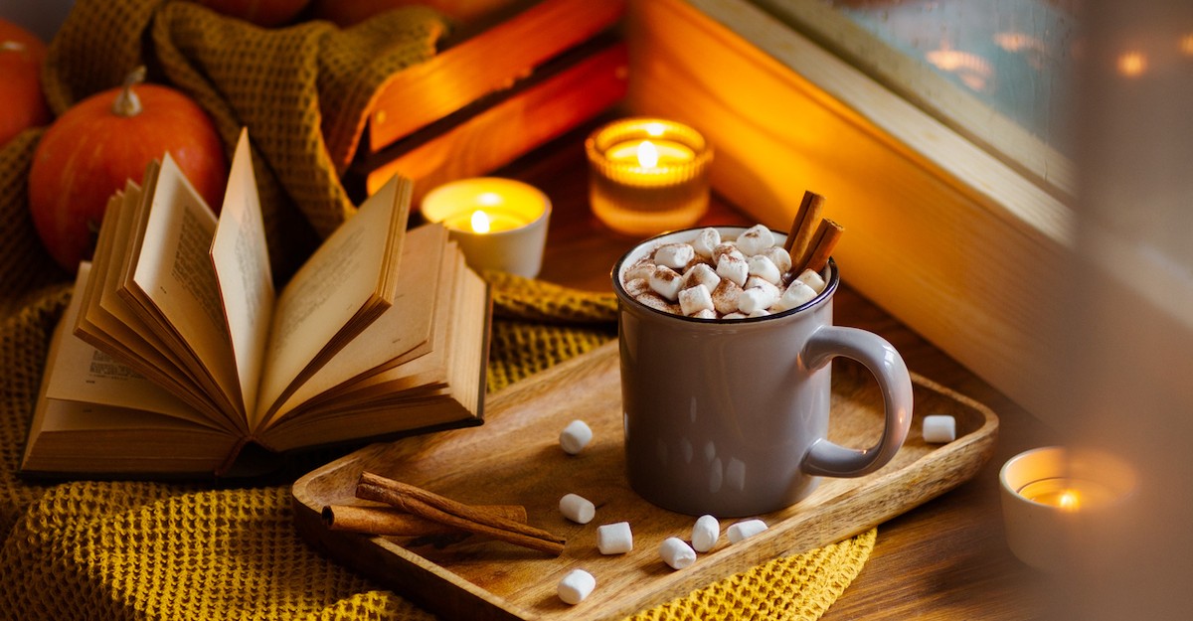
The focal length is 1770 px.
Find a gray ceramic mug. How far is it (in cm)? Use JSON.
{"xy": [742, 400], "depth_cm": 71.6}
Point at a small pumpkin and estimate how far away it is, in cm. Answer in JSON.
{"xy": [117, 159], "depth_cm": 93.9}
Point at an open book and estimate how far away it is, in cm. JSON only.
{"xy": [251, 344], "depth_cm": 80.0}
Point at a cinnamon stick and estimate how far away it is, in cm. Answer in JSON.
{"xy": [454, 513], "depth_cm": 73.2}
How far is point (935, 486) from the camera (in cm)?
76.8
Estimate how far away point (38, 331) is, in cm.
89.3
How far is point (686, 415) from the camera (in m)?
0.726
